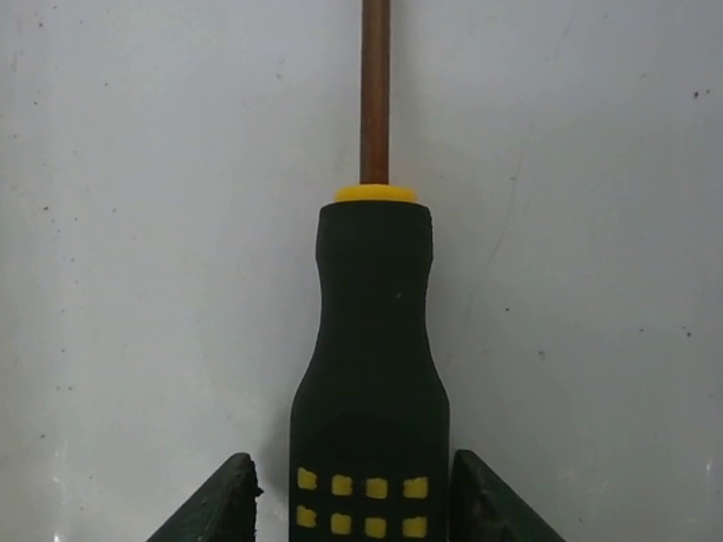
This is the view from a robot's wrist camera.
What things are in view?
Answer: A screwdriver on a pale, speckled surface, with two dark gripper fingers at the bottom edge.
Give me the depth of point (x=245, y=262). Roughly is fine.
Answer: about 103 mm
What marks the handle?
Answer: The handle has rows of small yellow squares on it.
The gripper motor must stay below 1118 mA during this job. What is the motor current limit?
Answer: 1118 mA
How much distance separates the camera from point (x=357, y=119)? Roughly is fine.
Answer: about 98 mm
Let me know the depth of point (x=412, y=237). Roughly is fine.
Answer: about 82 mm
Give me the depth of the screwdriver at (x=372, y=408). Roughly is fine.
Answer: about 77 mm
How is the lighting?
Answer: Dim and rather flat
